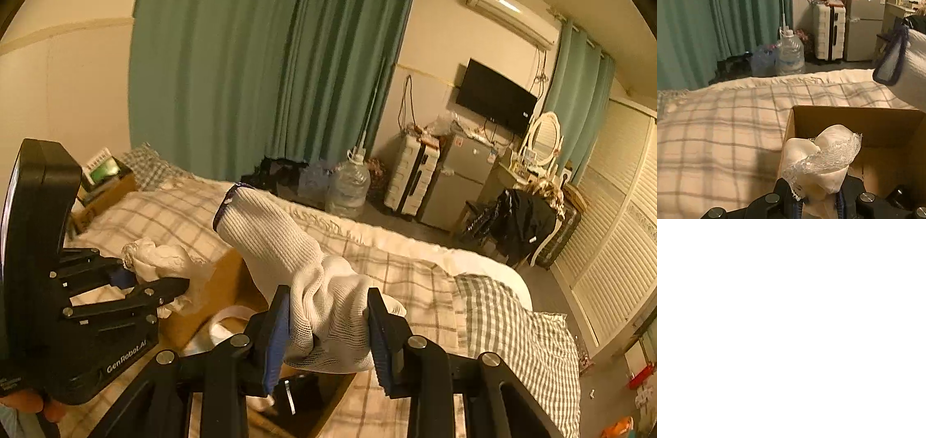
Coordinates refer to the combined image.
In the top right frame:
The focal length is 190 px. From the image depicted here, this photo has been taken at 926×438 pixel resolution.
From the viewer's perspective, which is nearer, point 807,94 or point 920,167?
point 920,167

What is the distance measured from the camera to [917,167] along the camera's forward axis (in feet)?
0.811

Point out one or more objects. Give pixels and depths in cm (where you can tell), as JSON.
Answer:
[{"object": "small fridge", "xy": [863, 25], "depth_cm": 169.7}, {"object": "open cardboard box", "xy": [925, 160], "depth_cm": 22.7}, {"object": "plaid blanket", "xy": [703, 144], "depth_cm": 29.0}, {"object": "cream lace-trimmed cloth", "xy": [822, 160]}]

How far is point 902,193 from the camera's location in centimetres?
21.6

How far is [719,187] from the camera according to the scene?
247 mm

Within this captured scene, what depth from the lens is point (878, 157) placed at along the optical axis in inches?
12.14

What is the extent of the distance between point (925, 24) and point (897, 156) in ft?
4.099

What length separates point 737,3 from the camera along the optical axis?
1.831 meters

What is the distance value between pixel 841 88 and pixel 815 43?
157.5cm

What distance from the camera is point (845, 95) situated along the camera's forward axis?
455 mm

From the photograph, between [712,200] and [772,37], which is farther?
[772,37]

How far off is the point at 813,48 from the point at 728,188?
75.13 inches

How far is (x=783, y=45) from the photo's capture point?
1551mm

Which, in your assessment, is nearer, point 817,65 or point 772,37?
point 817,65

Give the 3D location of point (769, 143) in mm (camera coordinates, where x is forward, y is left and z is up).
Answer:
(336, 41, -61)

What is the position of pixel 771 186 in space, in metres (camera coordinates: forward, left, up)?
(0.284, 0.035, -0.123)

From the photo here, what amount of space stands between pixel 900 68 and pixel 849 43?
6.348 feet

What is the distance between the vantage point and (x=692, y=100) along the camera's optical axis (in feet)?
1.432
